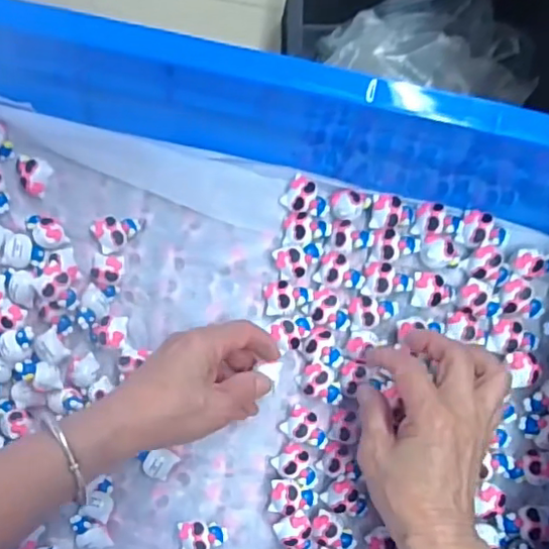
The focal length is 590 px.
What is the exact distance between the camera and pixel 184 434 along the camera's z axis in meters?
0.341

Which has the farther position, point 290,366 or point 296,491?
point 290,366

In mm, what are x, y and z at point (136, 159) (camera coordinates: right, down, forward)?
(-109, -81, 471)

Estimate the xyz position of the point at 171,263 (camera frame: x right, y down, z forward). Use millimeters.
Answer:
(-83, -3, 462)

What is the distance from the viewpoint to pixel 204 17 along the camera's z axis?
1128mm

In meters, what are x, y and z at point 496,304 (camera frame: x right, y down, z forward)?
(0.158, 0.031, 0.472)

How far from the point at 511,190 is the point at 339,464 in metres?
0.239

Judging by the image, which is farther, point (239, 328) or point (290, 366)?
point (290, 366)

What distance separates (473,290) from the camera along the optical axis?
468mm

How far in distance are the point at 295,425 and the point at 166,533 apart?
12.7cm

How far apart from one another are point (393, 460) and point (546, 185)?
0.820 ft

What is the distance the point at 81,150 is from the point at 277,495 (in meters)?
0.302

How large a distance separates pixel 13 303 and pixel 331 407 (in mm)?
254

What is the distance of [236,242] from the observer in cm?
47.4

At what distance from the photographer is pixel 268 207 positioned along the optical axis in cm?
48.3

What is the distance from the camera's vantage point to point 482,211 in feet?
1.594

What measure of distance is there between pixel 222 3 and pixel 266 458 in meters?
0.916

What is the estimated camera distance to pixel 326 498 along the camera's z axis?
419 millimetres

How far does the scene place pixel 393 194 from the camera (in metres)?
0.483

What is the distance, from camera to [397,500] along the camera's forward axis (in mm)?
346
